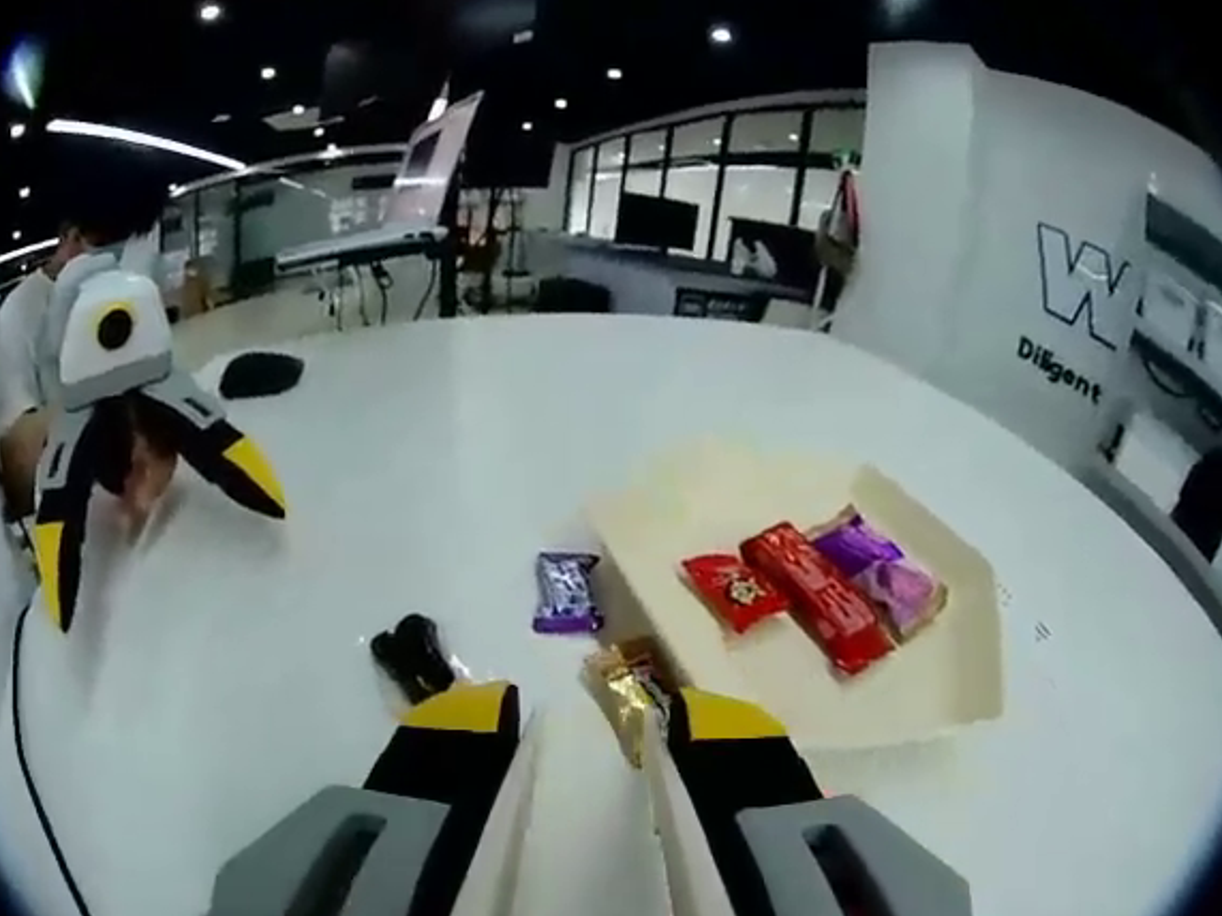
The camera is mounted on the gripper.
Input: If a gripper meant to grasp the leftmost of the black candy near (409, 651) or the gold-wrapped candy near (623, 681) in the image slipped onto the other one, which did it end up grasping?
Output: the gold-wrapped candy
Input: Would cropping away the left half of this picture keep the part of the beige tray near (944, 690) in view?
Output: yes
